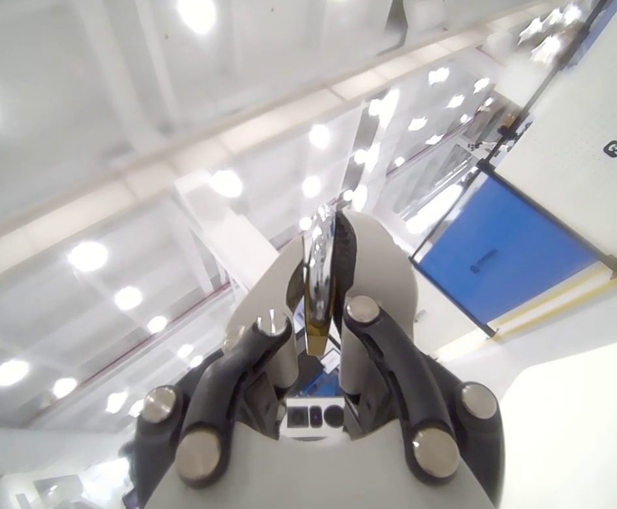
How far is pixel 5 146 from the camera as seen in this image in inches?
86.07

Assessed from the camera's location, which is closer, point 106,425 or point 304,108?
point 304,108

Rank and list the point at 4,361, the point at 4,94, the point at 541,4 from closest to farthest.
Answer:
the point at 4,94, the point at 4,361, the point at 541,4

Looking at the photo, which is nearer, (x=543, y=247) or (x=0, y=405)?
(x=543, y=247)

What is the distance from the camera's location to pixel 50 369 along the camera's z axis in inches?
155.16

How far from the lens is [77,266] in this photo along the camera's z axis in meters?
3.201

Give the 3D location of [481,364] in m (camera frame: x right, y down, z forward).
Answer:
(1.557, 1.007, 2.756)

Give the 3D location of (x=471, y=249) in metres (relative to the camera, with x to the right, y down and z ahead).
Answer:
(1.480, -0.040, 2.778)

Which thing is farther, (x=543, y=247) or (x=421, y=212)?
(x=421, y=212)

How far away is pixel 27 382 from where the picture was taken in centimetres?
382.7

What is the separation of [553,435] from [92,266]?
3894 millimetres

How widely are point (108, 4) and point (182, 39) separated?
533 millimetres

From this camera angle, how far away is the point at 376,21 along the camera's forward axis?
3383 mm

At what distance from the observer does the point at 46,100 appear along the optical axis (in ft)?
7.077

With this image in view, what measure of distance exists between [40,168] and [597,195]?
12.967 feet

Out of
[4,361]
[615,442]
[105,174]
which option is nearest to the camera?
[615,442]

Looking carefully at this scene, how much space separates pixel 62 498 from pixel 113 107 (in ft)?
16.921

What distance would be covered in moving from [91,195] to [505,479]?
2959 mm

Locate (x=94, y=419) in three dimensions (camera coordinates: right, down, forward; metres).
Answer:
(-3.510, 2.699, 5.208)

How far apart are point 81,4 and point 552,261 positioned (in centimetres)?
373.8

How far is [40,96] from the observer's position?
2115 mm

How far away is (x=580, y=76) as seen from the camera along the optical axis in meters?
1.488

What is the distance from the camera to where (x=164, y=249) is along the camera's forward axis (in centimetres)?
379.1
